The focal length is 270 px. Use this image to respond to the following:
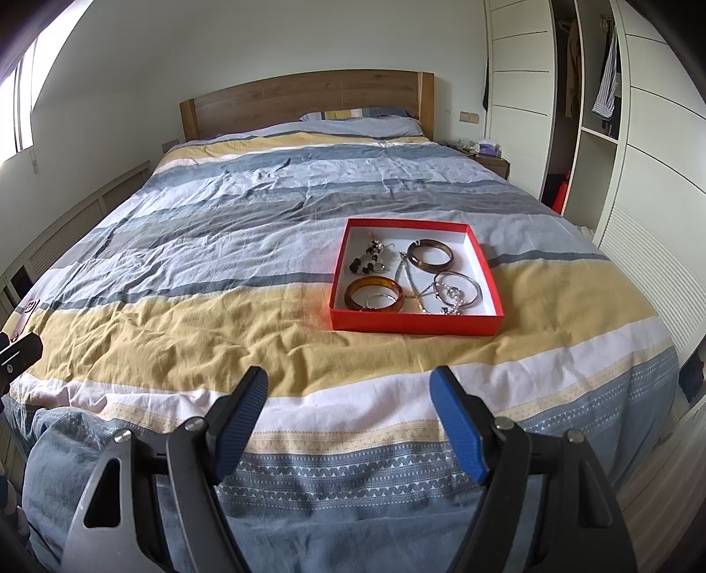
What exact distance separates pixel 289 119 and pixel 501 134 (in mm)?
1525

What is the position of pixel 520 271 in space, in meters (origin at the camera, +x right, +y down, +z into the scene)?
(0.265, -0.040, 0.361)

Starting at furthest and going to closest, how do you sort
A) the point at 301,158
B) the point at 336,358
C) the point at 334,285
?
the point at 301,158 → the point at 334,285 → the point at 336,358

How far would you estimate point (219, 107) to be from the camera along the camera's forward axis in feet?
4.634

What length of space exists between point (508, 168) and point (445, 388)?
6.611 ft

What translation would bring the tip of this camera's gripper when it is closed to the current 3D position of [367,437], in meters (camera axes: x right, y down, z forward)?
(0.014, 0.079, 0.072)

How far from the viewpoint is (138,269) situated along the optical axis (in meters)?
0.430

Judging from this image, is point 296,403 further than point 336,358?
No

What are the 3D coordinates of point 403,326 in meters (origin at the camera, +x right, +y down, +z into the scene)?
(0.060, 0.033, 0.294)

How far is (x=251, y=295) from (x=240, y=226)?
246 mm

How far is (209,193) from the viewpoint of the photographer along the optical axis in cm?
73.9

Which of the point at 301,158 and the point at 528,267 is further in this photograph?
the point at 301,158

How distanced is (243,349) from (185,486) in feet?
0.835

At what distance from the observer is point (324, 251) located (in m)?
0.433

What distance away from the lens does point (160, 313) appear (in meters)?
0.333

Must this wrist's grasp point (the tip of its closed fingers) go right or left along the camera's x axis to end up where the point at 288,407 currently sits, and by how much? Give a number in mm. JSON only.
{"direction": "left", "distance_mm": 58}

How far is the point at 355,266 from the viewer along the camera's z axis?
1.286 feet

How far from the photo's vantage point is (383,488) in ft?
0.559

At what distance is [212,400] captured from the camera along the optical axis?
0.761ft

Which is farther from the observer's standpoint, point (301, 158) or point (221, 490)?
point (301, 158)

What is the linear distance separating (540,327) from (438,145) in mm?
1243

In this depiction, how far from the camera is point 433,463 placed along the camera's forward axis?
0.176 metres

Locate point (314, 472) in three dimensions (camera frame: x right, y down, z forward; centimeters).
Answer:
(-2.8, 14.1, 18.3)

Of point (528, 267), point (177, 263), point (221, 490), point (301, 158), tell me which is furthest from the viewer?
point (301, 158)

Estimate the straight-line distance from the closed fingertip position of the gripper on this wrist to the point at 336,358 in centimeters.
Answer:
14.9

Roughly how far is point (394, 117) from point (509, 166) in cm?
87.2

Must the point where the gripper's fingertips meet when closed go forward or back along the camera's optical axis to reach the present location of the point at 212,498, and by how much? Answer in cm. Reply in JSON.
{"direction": "back", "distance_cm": 8.6}
